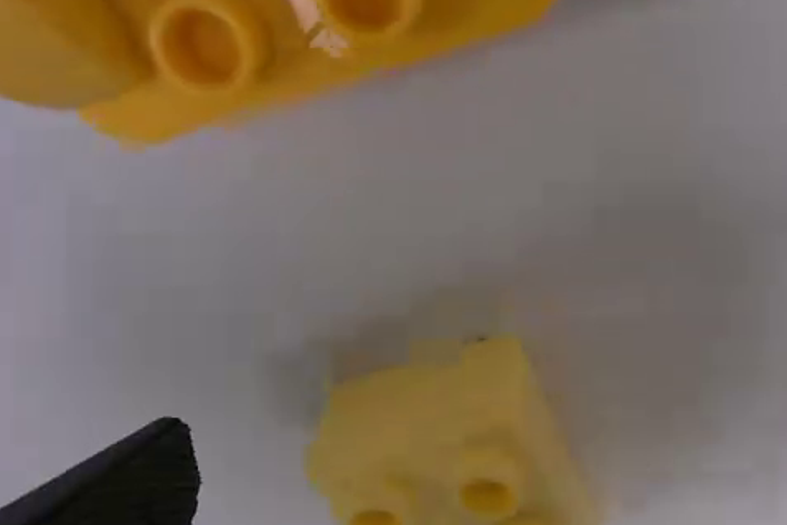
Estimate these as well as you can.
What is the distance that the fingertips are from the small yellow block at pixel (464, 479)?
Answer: 0.3 inches.
